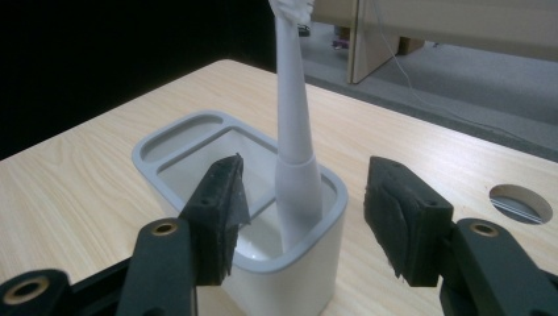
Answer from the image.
Operator: what is distance of the white holder at x=196, y=141 to the camera
Report lengths in centimetres.
Robot: 20.5
Operator: Which one is closer up, the spot at x=246, y=153 or the spot at x=508, y=159?
Robot: spot at x=246, y=153
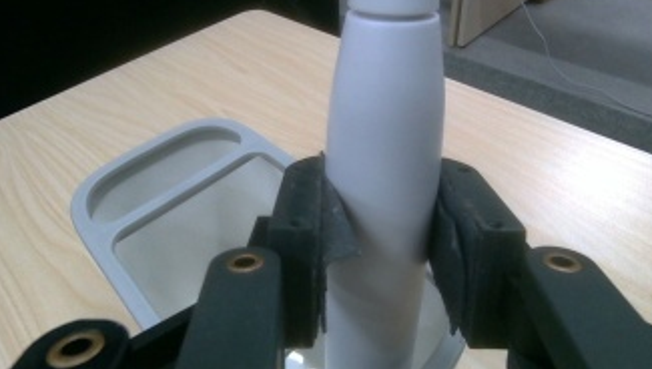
Operator: what is distance of the spot at x=247, y=45 to the camera
Report lengths in centimetres.
Robot: 48.3
Operator: Which one is closer up, the white handle at x=386, y=123 or the spot at x=590, y=77?
Robot: white handle at x=386, y=123
